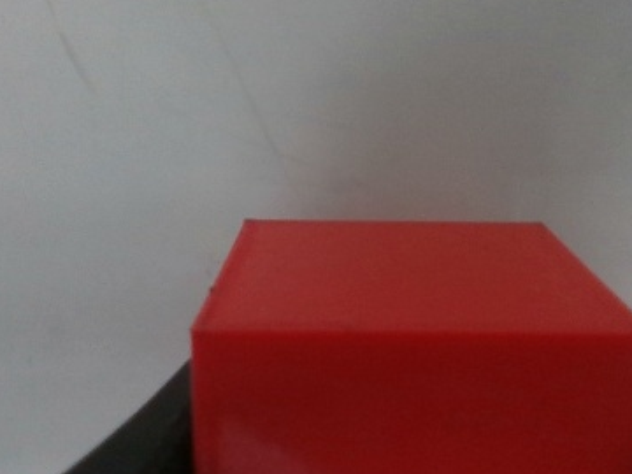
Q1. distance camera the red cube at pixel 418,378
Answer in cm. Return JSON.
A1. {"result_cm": 8.1}

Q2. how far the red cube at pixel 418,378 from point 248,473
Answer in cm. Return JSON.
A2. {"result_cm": 2.1}

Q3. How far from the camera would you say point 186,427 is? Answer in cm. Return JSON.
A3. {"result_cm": 9.6}

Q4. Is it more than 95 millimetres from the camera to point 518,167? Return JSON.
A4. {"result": true}

